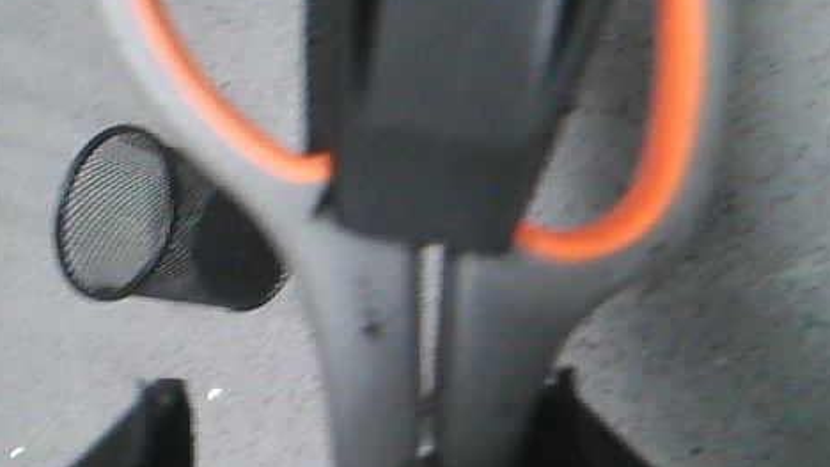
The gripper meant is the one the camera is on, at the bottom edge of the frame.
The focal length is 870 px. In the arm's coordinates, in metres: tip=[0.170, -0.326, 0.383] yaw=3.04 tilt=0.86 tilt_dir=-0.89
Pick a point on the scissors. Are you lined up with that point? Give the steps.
Scissors: pixel (426, 459)
Spot straight below the gripper: (791, 421)
Error right in the picture ≈ 0.014 m (measured parallel to the ground, though from here the point appears left of the landing spot)
Error up in the picture ≈ -0.001 m
Picture right, in the arm's axes = (cos(yaw), sin(yaw)) = (cos(3.04), sin(3.04)) = (-0.995, 0.101)
Picture up, in the arm's axes = (-sin(yaw), cos(yaw)) = (-0.101, -0.995)
Move = error right × picture right + error up × picture up = 0.014 × (-0.995, 0.101) + (-0.001) × (-0.101, -0.995) = (-0.014, 0.002) m
Goal = tip + move = (0.170, -0.326) + (-0.014, 0.002) = (0.156, -0.324) m
Distance to move = √((-0.014)² + 0.002²) = 0.014 m
Lined up (within 0.02 m)? 0.014 < 0.02, so yes
